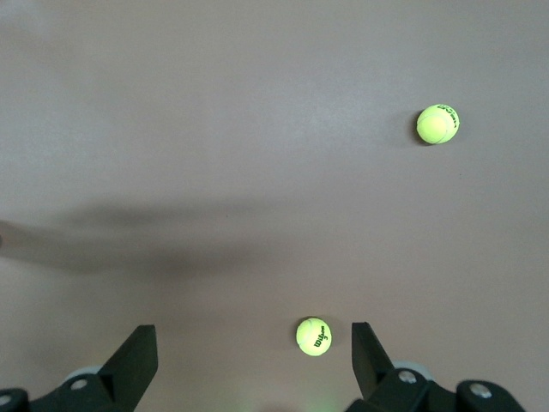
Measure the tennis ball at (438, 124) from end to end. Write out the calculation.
Real span ≈ 6.3 cm
Opposite edges: (424, 110), (451, 137)
Apparent span = √((451 - 424)² + (137 - 110)²) = 38 px
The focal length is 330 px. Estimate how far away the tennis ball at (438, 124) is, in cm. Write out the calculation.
Depth = focal length · real span / apparent span = 330 · 6.3 / 38 = 54.7 cm
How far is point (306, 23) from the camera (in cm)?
58.0
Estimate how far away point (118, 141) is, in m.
0.621
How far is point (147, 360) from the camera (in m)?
0.147
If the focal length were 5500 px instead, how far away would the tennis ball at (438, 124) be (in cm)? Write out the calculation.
Depth = focal length · real span / apparent span = 5500 · 6.3 / 38 = 911.8 cm
